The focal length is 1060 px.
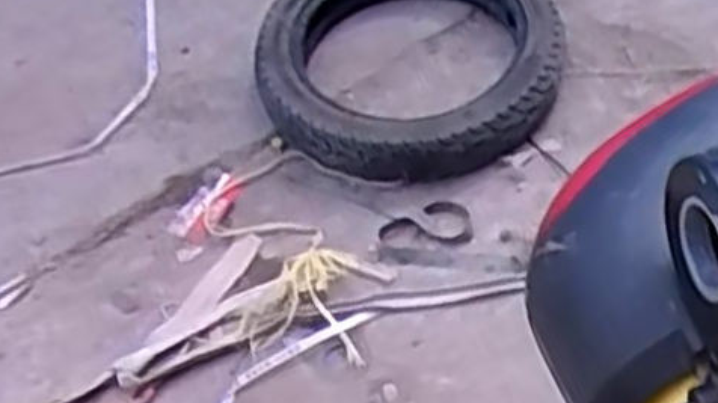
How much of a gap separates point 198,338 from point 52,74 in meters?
0.37

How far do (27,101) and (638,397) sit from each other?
99.7cm

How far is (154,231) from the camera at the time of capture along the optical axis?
3.614 feet

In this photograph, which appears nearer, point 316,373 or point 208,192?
point 316,373

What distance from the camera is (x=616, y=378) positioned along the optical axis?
0.923 feet

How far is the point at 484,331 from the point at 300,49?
0.40 meters

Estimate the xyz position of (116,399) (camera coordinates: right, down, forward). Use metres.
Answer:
(-0.215, 0.177, 0.975)

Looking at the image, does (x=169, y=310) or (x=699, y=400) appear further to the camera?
(x=169, y=310)

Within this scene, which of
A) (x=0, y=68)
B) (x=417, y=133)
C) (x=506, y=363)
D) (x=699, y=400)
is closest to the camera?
(x=699, y=400)

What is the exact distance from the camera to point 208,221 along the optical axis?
1111mm

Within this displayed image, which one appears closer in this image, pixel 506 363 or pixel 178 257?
pixel 506 363

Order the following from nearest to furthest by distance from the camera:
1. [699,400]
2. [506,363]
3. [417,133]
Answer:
[699,400] < [506,363] < [417,133]

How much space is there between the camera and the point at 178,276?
1068 millimetres

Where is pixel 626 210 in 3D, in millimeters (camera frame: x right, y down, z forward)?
(77, 3, 298)

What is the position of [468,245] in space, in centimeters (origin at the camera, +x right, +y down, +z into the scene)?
(10.9, 4.3, 104.6)

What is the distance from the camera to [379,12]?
48.96 inches

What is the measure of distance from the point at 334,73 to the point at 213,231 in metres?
0.25

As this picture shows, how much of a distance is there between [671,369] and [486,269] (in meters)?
0.75

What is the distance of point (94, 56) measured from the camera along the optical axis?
1.19 meters

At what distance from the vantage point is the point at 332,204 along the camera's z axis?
1099mm

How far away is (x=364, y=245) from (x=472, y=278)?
0.385ft

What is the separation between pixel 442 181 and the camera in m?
1.08

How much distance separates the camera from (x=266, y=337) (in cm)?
100.1
